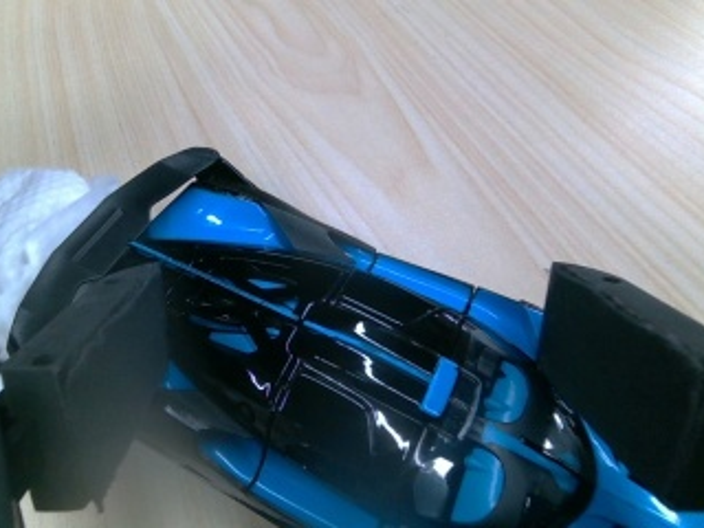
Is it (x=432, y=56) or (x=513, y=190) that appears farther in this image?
(x=432, y=56)

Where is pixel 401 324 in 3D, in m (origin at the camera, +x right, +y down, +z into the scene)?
(0.010, 0.013, 0.101)

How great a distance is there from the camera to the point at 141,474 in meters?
0.110

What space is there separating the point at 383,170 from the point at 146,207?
83 mm

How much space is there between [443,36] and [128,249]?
0.173m

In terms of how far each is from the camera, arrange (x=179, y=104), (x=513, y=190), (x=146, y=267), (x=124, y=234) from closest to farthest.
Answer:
(x=146, y=267)
(x=124, y=234)
(x=513, y=190)
(x=179, y=104)

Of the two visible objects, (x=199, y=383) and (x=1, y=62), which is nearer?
(x=199, y=383)

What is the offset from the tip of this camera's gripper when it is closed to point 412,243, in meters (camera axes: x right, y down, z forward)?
(0.019, -0.013, 0.038)

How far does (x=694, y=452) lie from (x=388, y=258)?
0.067 meters

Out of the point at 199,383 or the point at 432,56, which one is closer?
the point at 199,383

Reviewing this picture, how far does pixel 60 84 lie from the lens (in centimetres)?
19.3

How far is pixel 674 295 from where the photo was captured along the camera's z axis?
0.142 metres

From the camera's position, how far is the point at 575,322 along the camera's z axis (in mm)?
84

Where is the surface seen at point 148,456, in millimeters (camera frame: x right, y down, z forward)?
(-50, 47, 112)

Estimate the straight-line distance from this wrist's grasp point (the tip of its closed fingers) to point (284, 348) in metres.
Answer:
0.023

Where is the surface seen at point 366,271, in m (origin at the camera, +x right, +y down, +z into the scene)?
(0.003, 0.002, 0.111)

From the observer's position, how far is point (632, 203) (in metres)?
0.161

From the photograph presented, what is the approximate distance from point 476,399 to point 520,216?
7.9 centimetres

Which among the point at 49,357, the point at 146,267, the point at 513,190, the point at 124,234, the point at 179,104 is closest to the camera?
the point at 49,357

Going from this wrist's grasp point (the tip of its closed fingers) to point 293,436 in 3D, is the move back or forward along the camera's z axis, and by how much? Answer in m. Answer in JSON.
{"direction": "back", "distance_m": 0.022}

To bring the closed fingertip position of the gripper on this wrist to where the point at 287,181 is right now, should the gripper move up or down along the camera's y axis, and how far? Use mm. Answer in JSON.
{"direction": "up", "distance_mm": 35}

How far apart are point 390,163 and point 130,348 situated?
12.0cm

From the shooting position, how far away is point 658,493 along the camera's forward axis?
0.071m

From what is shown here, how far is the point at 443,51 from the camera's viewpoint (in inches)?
8.16

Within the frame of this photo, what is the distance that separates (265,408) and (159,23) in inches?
8.09

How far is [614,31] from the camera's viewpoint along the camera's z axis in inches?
8.50

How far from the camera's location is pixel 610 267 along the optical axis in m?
0.147
